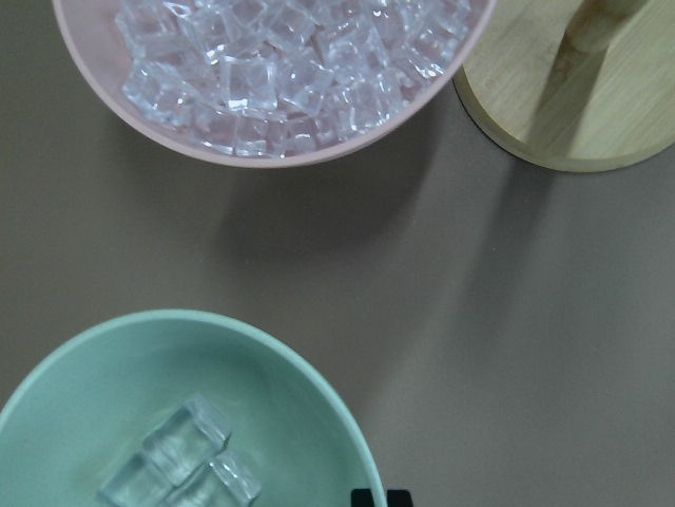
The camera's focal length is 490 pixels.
### Report the vector from the camera to the ice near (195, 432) as three numbers in metres, with axes x right, y down, z forward.
(-0.057, 0.072, 0.193)

